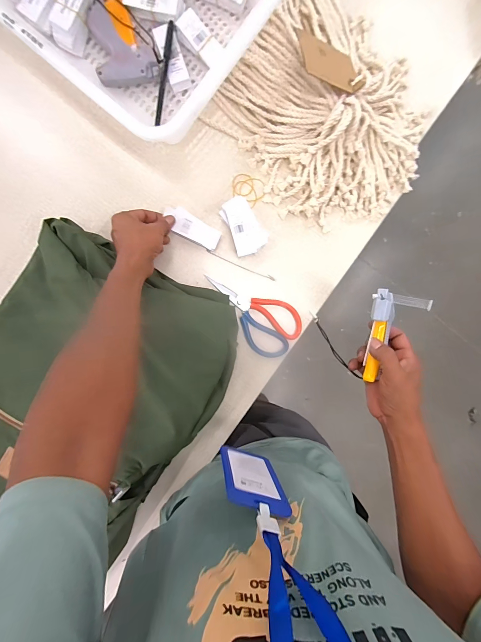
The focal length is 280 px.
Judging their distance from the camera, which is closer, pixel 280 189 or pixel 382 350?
pixel 382 350

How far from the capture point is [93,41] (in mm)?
442

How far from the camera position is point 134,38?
0.434m

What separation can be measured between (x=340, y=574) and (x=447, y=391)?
171.8 cm

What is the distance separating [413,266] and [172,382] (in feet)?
4.383

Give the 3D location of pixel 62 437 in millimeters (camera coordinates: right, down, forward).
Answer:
(-143, 94, 224)

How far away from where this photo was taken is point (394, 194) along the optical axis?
49.5 cm

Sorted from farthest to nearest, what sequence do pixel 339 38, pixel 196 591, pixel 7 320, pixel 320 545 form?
1. pixel 339 38
2. pixel 7 320
3. pixel 320 545
4. pixel 196 591

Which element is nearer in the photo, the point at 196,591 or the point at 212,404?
the point at 196,591

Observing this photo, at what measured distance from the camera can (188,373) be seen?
430 millimetres

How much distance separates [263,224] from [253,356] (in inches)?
9.37

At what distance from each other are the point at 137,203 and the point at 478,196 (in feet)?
6.785

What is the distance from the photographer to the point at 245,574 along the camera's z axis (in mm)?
220

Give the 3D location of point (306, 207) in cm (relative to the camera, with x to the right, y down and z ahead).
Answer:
(11.4, -19.4, 47.4)

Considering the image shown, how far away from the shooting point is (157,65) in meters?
0.438

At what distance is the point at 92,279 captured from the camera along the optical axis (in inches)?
15.69

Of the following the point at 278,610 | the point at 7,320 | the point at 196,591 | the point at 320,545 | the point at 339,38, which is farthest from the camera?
the point at 339,38

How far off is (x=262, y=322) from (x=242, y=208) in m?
0.197

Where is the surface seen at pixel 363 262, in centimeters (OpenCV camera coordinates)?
(58.5, -27.7, 131.2)

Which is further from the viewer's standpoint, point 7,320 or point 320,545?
point 7,320

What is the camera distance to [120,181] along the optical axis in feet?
1.560

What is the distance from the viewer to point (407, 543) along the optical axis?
0.336m

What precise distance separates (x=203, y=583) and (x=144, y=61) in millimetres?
647
